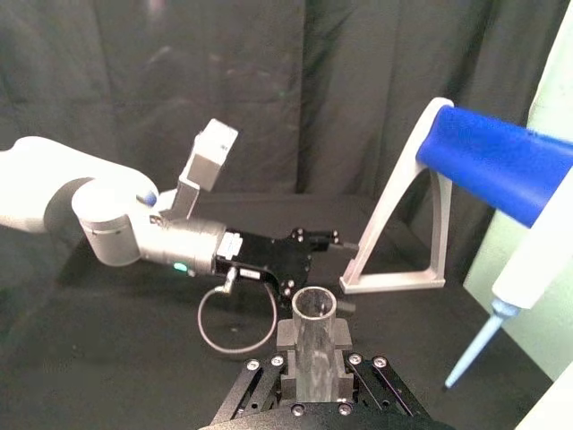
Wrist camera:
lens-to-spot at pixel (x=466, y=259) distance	94.1 cm
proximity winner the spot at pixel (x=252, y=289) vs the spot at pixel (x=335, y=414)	The spot at pixel (x=335, y=414)
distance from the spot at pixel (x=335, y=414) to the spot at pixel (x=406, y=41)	75.0 cm
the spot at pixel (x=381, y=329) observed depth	46.1 cm
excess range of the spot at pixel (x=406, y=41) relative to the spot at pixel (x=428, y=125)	27.4 cm
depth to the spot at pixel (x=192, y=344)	40.7 cm
